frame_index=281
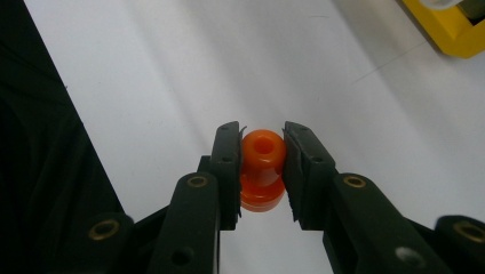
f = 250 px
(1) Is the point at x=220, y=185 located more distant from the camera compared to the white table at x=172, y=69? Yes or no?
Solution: no
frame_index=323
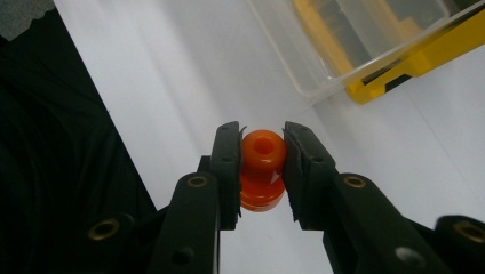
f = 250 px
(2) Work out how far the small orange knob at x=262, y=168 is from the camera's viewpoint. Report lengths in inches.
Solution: 3.8
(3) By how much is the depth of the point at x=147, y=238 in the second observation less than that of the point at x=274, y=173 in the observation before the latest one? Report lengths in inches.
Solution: 1.3
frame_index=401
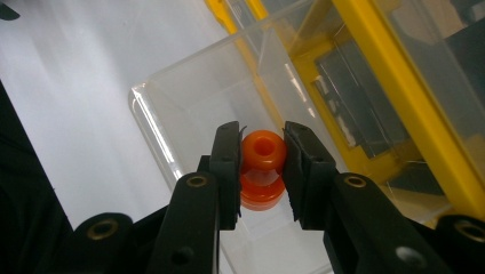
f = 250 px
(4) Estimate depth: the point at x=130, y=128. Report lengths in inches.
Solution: 12.0
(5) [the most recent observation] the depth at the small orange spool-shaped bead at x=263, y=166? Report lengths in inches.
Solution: 3.8
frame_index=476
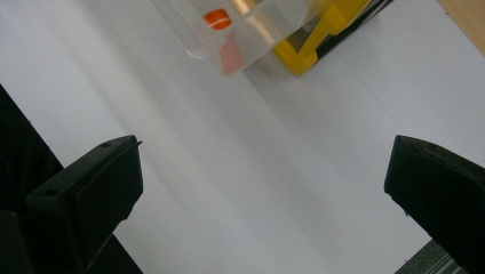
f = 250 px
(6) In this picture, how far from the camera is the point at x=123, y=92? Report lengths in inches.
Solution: 11.5
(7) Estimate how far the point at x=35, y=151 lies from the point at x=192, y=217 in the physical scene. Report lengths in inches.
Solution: 7.8
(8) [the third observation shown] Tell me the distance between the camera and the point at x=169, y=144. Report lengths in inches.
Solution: 4.8
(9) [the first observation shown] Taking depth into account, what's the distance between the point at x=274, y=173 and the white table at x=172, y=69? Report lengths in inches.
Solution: 6.0
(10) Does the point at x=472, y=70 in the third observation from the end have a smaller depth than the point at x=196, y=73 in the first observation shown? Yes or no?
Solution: no
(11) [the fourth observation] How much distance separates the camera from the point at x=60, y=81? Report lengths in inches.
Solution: 11.4
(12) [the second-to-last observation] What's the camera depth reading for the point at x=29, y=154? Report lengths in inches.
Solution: 14.4
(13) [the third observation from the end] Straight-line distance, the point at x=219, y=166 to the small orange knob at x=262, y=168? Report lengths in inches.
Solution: 1.0
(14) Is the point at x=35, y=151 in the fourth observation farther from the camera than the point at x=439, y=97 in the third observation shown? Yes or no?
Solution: yes
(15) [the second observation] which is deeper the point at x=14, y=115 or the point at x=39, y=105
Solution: point at x=39, y=105
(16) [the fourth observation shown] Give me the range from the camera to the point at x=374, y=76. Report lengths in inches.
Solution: 12.3
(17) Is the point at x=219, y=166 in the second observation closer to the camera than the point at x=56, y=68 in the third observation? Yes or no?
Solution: yes
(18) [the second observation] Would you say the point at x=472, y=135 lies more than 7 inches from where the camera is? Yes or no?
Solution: yes
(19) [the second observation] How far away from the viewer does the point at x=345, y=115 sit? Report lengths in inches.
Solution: 12.3
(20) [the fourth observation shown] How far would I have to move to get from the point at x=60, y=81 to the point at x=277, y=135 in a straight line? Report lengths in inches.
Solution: 10.4
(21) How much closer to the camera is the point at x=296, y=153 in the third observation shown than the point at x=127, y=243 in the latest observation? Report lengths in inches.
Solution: 7.6
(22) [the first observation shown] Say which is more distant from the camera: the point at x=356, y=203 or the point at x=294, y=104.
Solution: point at x=294, y=104
